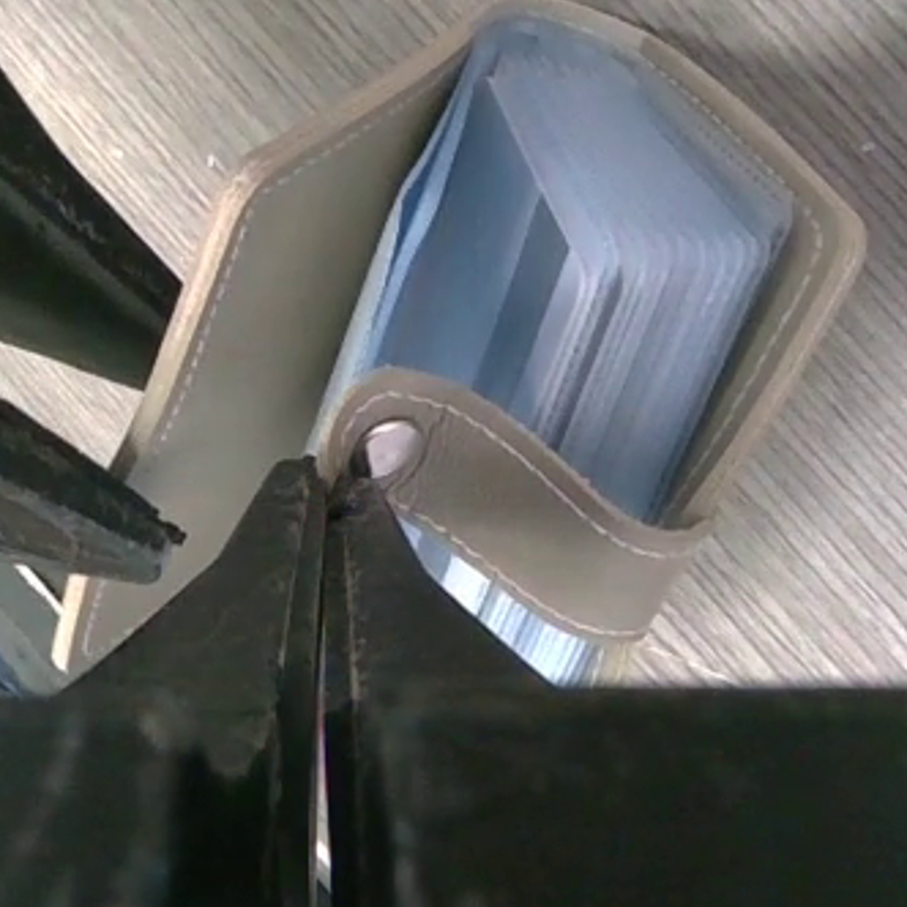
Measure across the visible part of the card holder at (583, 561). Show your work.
Actual size ≈ 6.8 cm
Edge pixels: (200, 260), (694, 546)
Size in pixels = sqrt((694 - 200)^2 + (546 - 260)^2) = 571 px
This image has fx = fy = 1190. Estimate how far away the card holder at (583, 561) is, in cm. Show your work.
Depth = focal length * actual size / size in pixels = 1190 * 6.8 / 571 = 14.2 cm
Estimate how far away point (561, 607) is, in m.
0.14
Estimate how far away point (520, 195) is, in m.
0.14
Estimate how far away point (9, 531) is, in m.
0.14
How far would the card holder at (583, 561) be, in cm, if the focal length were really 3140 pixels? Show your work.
Depth = focal length * actual size / size in pixels = 3140 * 6.8 / 571 = 37.4 cm
